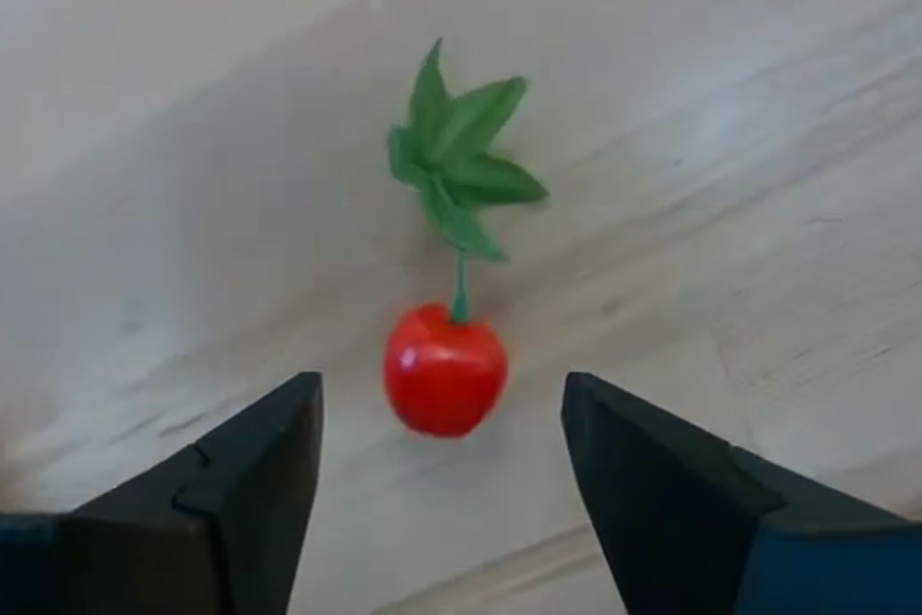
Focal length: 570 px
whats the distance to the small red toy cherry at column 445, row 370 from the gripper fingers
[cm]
approximately 0.6 centimetres
